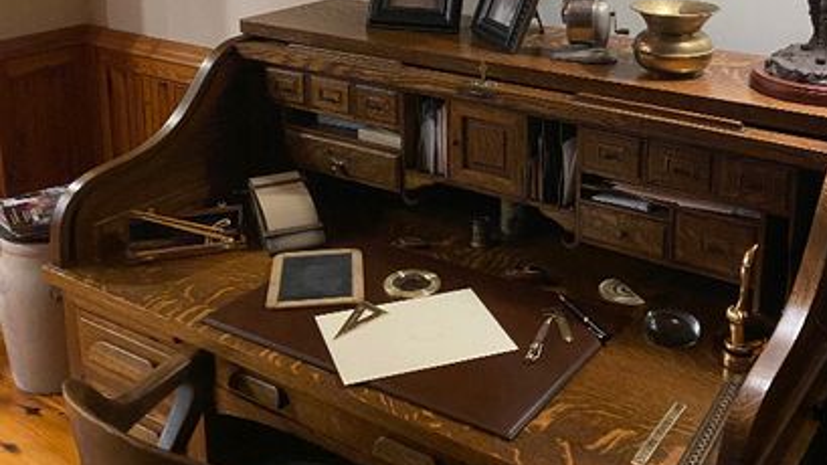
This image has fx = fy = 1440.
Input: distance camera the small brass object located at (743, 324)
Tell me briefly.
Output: Looks like 2.38 m.
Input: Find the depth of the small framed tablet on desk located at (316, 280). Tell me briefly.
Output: Approximately 2.66 m.
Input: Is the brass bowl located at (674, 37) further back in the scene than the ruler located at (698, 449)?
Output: Yes.
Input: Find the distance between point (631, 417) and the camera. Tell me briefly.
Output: Point (631, 417) sits about 2.26 m away.
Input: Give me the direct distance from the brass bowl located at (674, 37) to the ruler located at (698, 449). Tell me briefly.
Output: Best guess: 0.71 m.
